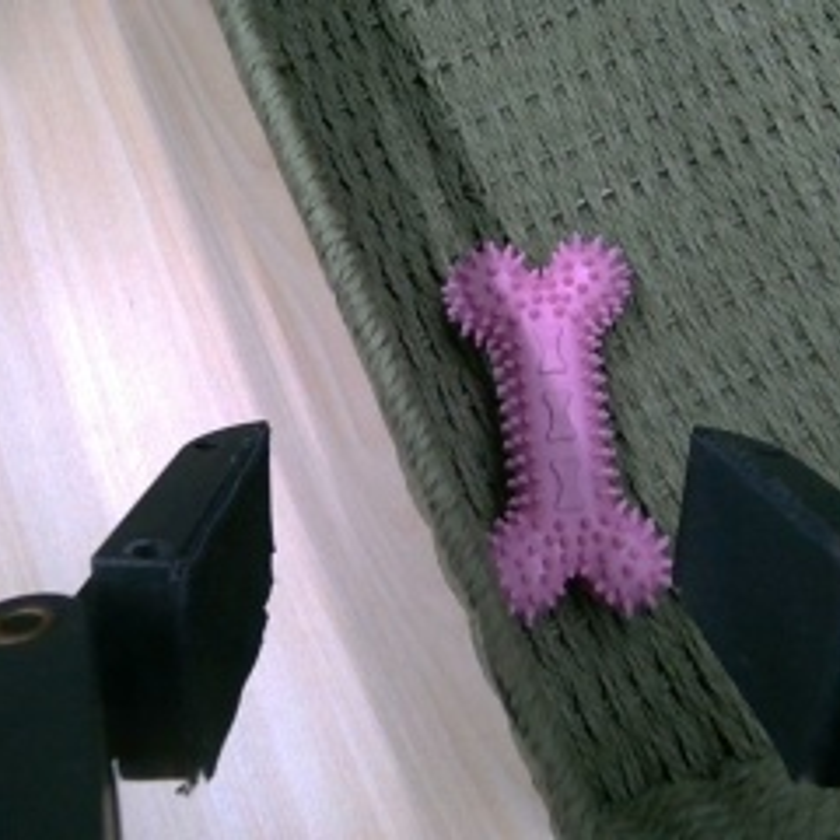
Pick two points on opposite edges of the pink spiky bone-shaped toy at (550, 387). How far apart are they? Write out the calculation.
Physical size ≈ 9.5 cm
Edge pixels: (533, 268), (579, 580)
Size in pixels = √((579 − 533)² + (580 − 268)²) = 315 px
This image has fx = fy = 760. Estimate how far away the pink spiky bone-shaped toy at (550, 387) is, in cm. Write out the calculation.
Distance from the camera = focal length × physical size ÷ size in pixels = 760 × 9.5 ÷ 315 = 22.9 cm
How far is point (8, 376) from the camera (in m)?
0.281
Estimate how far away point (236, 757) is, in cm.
24.9
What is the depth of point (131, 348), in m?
0.279
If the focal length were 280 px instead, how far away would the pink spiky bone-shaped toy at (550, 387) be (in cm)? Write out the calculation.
Distance from the camera = focal length × physical size ÷ size in pixels = 280 × 9.5 ÷ 315 = 8.4 cm
